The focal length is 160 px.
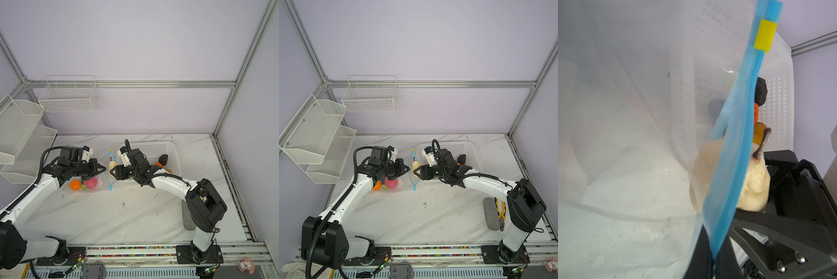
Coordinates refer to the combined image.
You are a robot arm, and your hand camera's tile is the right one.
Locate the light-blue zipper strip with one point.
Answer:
[736, 157]

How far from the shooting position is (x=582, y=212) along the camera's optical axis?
0.213 metres

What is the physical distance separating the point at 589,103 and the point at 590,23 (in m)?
0.094

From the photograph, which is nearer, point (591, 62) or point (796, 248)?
point (796, 248)

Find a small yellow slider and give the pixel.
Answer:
[764,36]

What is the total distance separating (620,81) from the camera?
0.235m

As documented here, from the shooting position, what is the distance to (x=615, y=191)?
0.235 m

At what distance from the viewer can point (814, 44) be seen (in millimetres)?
605

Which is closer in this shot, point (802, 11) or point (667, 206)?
point (667, 206)

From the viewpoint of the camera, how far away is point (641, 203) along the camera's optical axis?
0.848 ft

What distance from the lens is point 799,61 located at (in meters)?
0.665

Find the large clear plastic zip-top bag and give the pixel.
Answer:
[604,121]

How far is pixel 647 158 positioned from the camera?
0.262 metres

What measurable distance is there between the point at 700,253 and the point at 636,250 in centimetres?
23.9

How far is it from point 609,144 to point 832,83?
78.7cm

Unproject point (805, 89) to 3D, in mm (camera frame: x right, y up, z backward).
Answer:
(488, 211, -652)

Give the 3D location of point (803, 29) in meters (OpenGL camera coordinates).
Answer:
(0.406, 0.395, -0.552)

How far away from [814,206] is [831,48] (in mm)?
754

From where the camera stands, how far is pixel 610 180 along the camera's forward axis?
0.231 m
